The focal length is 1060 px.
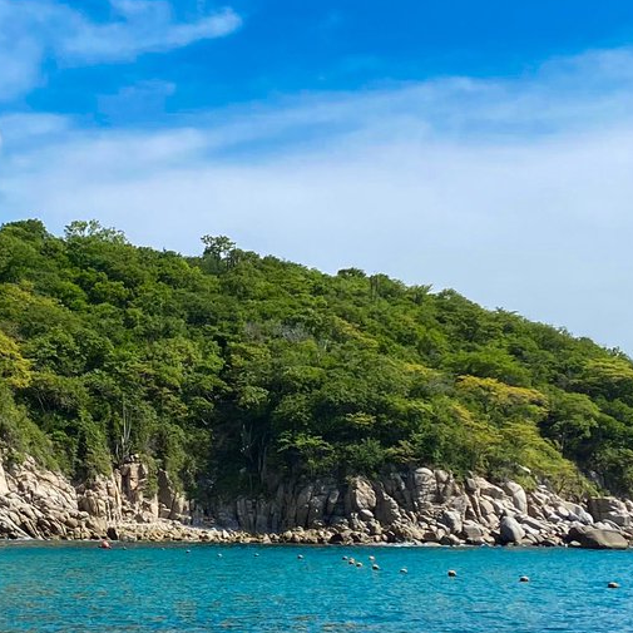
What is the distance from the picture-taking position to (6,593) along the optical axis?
32.0m

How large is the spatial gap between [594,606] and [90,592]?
1664 centimetres

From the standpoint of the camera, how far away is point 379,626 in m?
27.1

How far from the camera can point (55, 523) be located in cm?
7666

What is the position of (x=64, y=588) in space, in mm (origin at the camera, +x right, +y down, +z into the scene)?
(-8514, 9253, 34744)

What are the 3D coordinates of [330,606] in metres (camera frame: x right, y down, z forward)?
(0.39, 8.88, 32.33)

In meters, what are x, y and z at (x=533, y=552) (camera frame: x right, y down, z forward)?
(15.25, 17.02, 78.14)

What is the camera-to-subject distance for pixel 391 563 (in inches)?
2308

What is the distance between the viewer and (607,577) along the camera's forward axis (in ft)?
173

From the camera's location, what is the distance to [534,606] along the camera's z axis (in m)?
35.2

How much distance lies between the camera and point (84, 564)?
1895 inches

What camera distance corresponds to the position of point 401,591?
39.2m

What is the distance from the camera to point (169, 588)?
122ft
